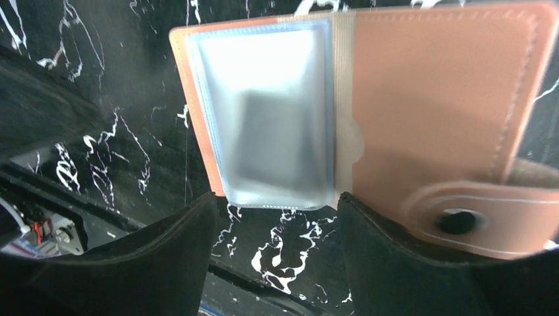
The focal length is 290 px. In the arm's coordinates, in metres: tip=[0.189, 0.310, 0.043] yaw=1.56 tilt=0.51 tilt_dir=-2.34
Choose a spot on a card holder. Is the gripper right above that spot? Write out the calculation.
Card holder: at (432, 79)
Spot straight below the gripper: (284, 184)
Offset right in the image: about 0.058 m
Offset up in the image: about 0.066 m
Image right, in the arm's axes = (cos(yaw), sin(yaw)) = (cos(1.56), sin(1.56)) = (0.011, 1.000)
Image up, in the arm's axes = (-sin(yaw), cos(yaw)) = (-1.000, 0.011)
Move = offset right * image right + offset up * image up = 0.058 * (0.011, 1.000) + 0.066 * (-1.000, 0.011) = (-0.065, 0.059) m
Goal = tip + move = (0.189, 0.310) + (-0.065, 0.059) = (0.124, 0.369) m
Distance to move = sqrt((-0.065)^2 + 0.059^2) = 0.088 m
Lined up (within 0.02 m)? 0.088 >= 0.02, so no
